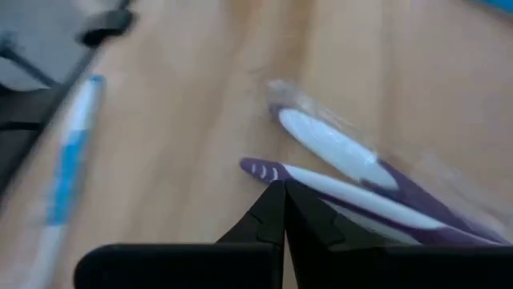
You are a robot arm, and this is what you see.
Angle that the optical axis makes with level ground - 56 deg
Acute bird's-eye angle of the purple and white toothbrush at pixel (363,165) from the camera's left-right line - 46 deg
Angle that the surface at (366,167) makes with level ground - 7 deg
